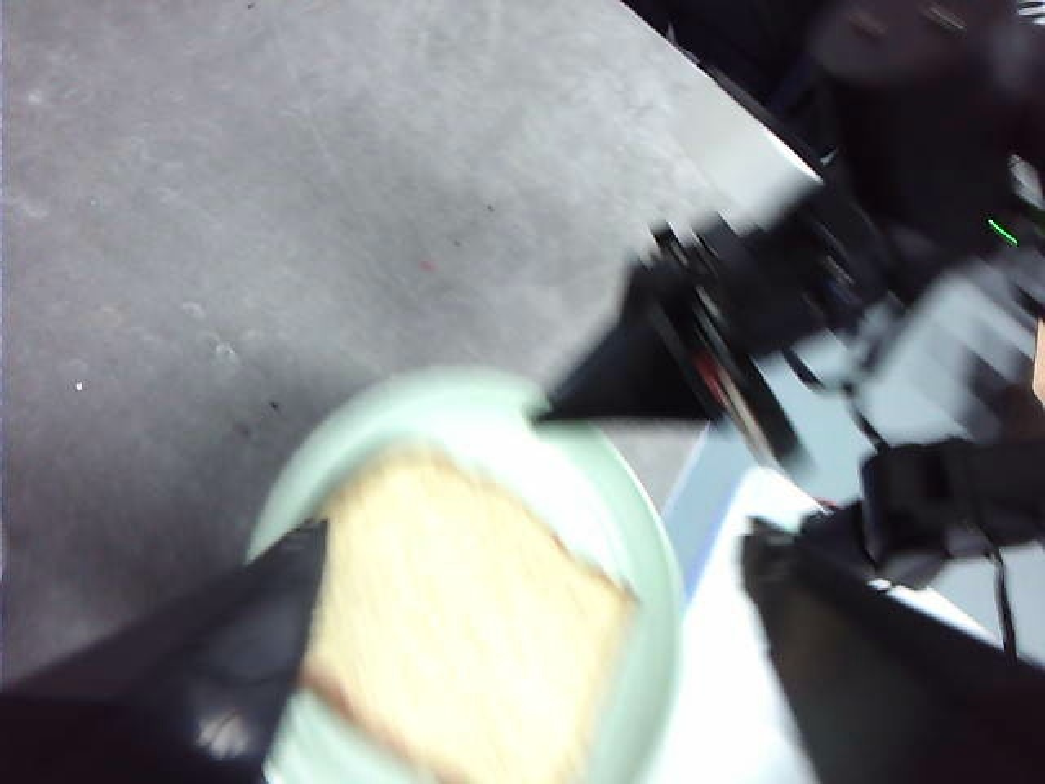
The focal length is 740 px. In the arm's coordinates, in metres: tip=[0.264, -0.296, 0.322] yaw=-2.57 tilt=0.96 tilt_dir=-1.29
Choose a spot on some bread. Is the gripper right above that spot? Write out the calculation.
Bread: pixel (466, 644)
Spot straight below the gripper: (407, 655)
Gap right in the picture ≈ 0.018 m
Gap up in the picture ≈ 0.004 m
Picture right, in the arm's axes = (cos(yaw), sin(yaw)) = (cos(-2.57), sin(-2.57)) = (-0.841, -0.541)
Picture up, in the arm's axes = (-sin(yaw), cos(yaw)) = (0.541, -0.841)
Move = gap right * picture right + gap up * picture up = 0.018 * (-0.841, -0.541) + 0.004 * (0.541, -0.841) = (-0.013, -0.013) m
Target = tip + move = (0.264, -0.296) + (-0.013, -0.013) = (0.251, -0.309) m
Length of the move = sqrt((-0.013)^2 + (-0.013)^2) = 0.018 m
Lined up (within 0.02 m)? 0.018 < 0.02, so yes
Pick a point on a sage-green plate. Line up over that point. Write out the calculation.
Sage-green plate: pixel (564, 469)
Spot straight below the gripper: (407, 655)
Gap right in the picture ≈ 0.065 m
Gap up in the picture ≈ 0.083 m
Picture right, in the arm's axes = (cos(yaw), sin(yaw)) = (cos(-2.57), sin(-2.57)) = (-0.841, -0.541)
Picture up, in the arm's axes = (-sin(yaw), cos(yaw)) = (0.541, -0.841)
Move = gap right * picture right + gap up * picture up = 0.065 * (-0.841, -0.541) + 0.083 * (0.541, -0.841) = (-0.010, -0.105) m
Target = tip + move = (0.264, -0.296) + (-0.010, -0.105) = (0.254, -0.401) m
Length of the move = sqrt((-0.010)^2 + (-0.105)^2) = 0.105 m
Lined up to begin with (within 0.02 m)? 0.105 >= 0.02, so no
